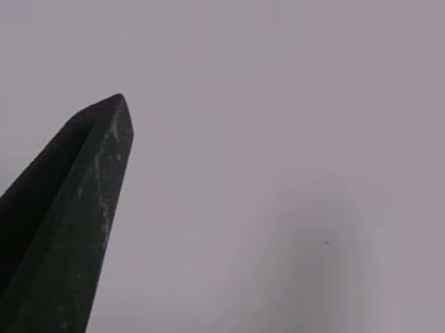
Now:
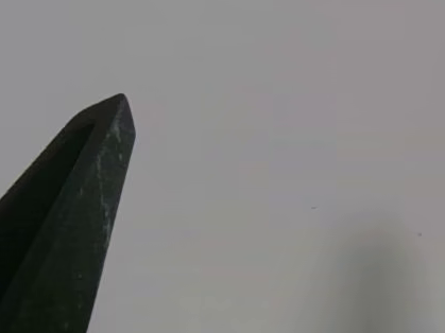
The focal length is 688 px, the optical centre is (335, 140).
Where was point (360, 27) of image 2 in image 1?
[386, 62]
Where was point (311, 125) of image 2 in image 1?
[335, 163]
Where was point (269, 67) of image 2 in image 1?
[297, 100]
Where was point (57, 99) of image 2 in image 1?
hidden
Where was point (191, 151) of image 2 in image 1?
[222, 183]
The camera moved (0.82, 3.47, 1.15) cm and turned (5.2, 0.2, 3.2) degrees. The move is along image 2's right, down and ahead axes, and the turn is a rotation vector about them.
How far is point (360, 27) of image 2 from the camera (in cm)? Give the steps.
In image 1: (386, 62)
Lens distortion: small
Without the rotation = (386, 62) rotated by (-5.2, -0.2, -3.2) degrees = (381, 122)
Shift in y = 122 - 27 = 95 px
Pixels from centre = 122 - 140 = -18 px
Depth = (focal length * move down - pixels from centre * move ahead) / shift = (688 * 3.47 - (-18) * 1.15) / 95 = (2387.36 - (-20.7)) / 95 = 2408.06 / 95 = 25.3 cm
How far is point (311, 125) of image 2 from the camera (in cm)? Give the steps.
In image 1: (335, 163)
Lens distortion: small
Without the rotation = (335, 163) rotated by (-5.2, -0.2, -3.2) degrees = (336, 226)
Shift in y = 226 - 125 = 101 px
Pixels from centre = 226 - 140 = 86 px
Depth = (focal length * move down - pixels from centre * move ahead) / shift = (688 * 3.47 - 86 * 1.15) / 101 = (2387.36 - 98.9) / 101 = 2288.46 / 101 = 22.7 cm
